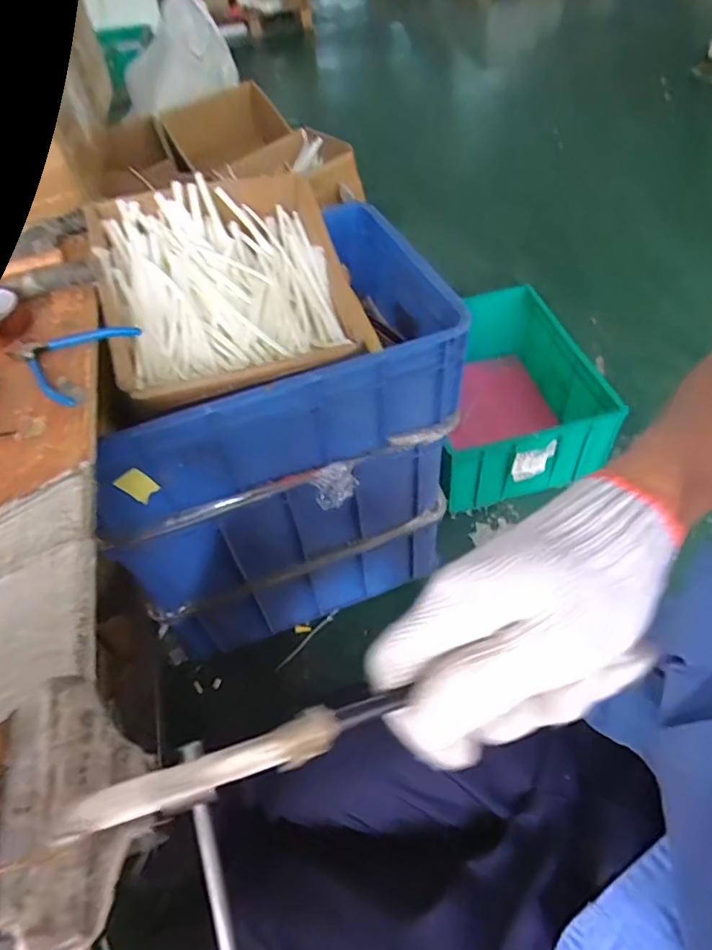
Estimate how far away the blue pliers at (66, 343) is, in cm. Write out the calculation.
Edges: (21, 357), (141, 331)
True size across the view ≈ 14.0 cm
Apparent size = √((141 - 21)² + (357 - 331)²) = 123 px
Focal length ≈ 560 px
Distance = focal length × true size / apparent size = 560 × 14.0 / 123 = 63.7 cm
